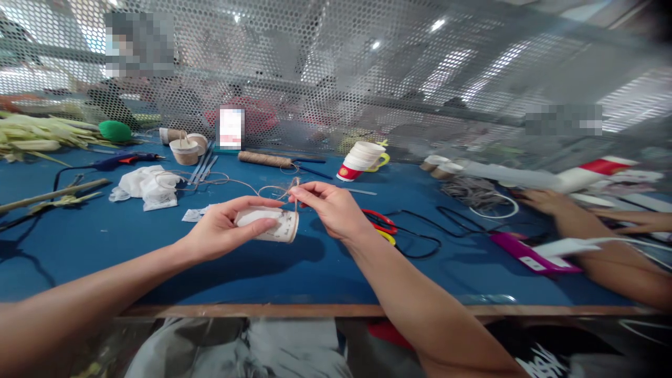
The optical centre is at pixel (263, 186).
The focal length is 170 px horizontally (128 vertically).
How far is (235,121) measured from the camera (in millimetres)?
572

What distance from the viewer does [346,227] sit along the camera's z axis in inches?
7.53

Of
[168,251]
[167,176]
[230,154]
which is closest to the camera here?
[168,251]

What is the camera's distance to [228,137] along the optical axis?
1.936ft

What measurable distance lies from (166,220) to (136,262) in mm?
134

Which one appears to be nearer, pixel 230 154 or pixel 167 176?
pixel 167 176

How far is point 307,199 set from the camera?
0.716 feet

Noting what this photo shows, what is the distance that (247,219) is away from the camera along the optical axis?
19.4cm

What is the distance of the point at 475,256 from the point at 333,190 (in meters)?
0.374

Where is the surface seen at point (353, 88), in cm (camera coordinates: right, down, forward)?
(129.6, -188.5, 241.2)

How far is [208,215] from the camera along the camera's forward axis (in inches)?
7.01

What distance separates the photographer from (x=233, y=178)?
433 millimetres

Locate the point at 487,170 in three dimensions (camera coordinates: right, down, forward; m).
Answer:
(0.844, -0.078, 0.628)

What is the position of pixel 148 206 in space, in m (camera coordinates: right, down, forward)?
(-0.216, 0.050, 0.313)

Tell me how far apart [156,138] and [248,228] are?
1.972 feet

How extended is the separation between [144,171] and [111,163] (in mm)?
101

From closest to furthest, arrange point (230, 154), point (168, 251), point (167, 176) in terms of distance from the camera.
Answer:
point (168, 251) < point (167, 176) < point (230, 154)

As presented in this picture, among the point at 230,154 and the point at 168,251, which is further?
the point at 230,154

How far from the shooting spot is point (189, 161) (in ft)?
1.497

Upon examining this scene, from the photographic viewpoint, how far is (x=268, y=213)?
201 millimetres

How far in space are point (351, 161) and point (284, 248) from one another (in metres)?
0.353

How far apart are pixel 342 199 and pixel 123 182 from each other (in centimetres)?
39.2
